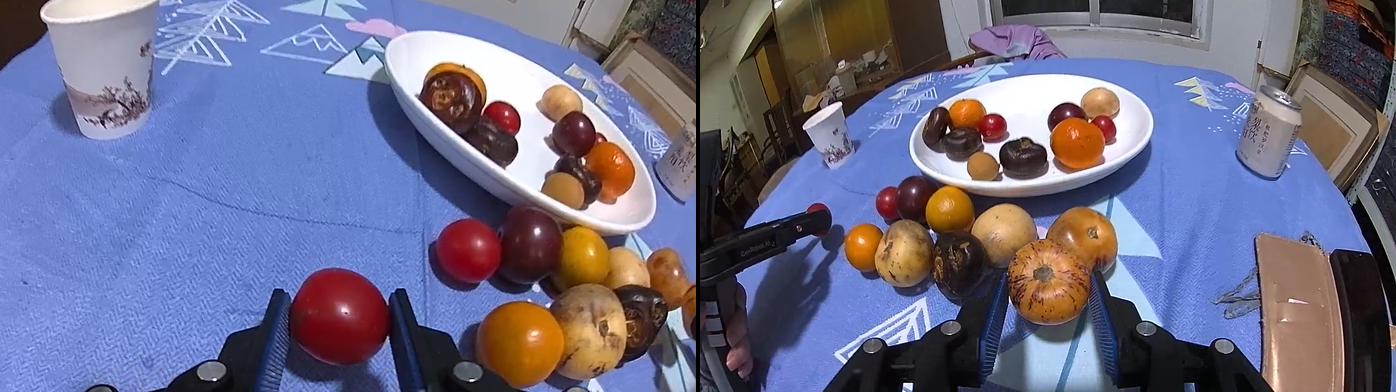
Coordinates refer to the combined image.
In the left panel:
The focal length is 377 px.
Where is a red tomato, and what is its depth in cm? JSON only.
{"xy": [339, 320], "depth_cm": 10.9}
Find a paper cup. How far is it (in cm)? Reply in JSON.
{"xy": [106, 62], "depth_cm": 15.9}
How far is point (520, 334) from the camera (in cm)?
12.7
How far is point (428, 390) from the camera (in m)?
0.075
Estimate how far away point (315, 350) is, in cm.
11.3
